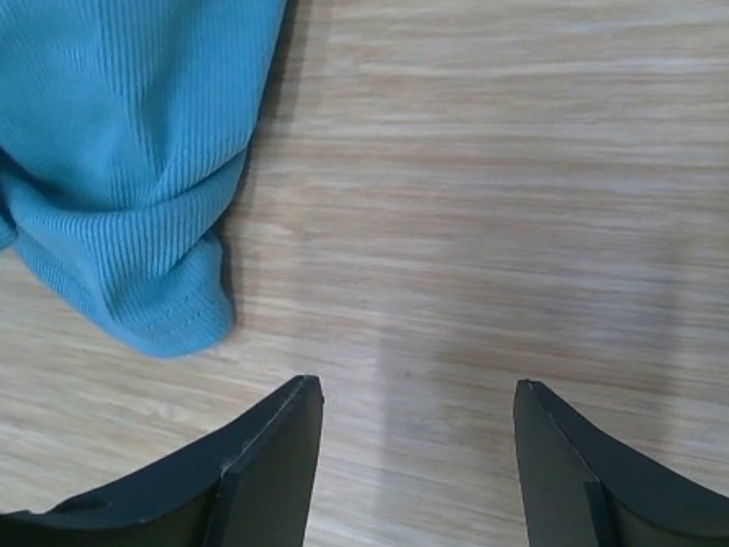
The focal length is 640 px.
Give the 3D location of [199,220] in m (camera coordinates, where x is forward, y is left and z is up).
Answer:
(0.188, 0.046, 0.015)

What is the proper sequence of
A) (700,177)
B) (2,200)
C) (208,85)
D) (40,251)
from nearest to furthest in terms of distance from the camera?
(700,177) < (208,85) < (2,200) < (40,251)

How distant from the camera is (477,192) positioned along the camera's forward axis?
171 mm

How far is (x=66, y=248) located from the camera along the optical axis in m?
0.19

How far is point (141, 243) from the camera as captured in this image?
7.18 inches

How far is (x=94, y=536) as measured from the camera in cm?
5.1

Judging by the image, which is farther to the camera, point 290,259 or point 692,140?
point 290,259

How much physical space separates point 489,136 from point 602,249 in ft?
0.14

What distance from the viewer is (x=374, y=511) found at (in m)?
0.18

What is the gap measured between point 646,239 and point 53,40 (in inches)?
6.05

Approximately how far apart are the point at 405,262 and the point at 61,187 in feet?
0.36

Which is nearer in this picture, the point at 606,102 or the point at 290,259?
the point at 606,102

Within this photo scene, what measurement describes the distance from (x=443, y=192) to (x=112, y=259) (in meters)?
0.09

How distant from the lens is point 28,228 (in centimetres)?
19.4

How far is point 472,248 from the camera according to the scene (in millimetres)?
171

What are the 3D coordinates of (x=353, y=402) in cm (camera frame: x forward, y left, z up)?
(18.5, 0.3, -3.7)

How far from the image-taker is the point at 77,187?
0.667ft

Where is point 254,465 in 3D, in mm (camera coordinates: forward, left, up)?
(95, 16, -29)

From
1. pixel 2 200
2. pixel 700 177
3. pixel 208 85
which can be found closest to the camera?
pixel 700 177

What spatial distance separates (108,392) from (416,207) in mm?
129

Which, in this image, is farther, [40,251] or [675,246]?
[40,251]

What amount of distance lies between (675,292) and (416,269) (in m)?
0.07

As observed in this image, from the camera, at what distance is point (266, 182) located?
0.663 feet
